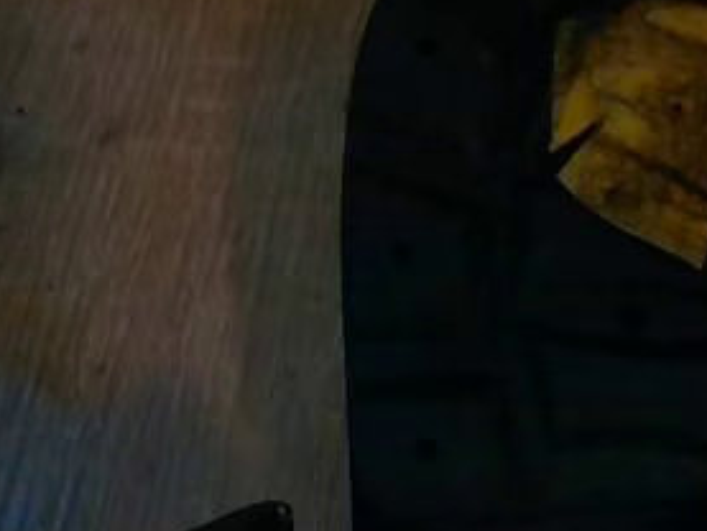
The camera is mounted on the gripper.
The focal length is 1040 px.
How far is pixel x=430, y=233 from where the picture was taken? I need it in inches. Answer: 5.6 in
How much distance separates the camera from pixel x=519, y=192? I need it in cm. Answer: 14.2 cm
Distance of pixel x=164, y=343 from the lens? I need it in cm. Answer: 15.9 cm
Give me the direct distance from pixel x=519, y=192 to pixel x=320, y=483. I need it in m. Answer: 0.049 m
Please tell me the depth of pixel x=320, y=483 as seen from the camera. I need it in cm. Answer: 14.7 cm
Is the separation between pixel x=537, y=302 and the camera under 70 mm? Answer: no
